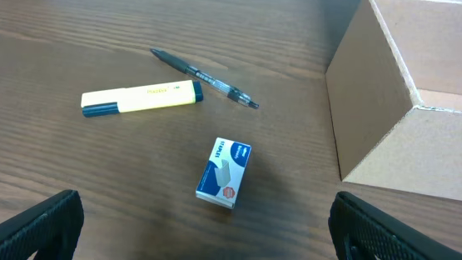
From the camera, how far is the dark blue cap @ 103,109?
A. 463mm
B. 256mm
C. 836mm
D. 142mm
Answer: B. 256mm
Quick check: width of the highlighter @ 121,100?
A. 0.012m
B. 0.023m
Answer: B. 0.023m
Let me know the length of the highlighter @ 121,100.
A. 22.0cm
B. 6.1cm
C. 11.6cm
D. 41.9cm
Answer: C. 11.6cm
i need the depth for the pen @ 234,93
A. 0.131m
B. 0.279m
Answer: B. 0.279m
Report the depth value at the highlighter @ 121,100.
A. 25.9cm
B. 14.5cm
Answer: A. 25.9cm
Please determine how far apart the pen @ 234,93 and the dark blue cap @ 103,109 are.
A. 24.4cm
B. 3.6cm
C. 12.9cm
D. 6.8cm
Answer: C. 12.9cm
